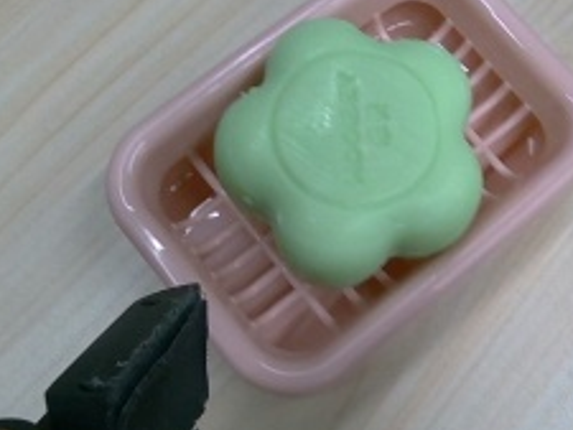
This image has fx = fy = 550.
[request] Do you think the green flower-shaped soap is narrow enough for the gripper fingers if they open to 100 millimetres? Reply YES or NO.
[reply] YES
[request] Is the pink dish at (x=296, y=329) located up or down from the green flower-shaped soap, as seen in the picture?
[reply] down
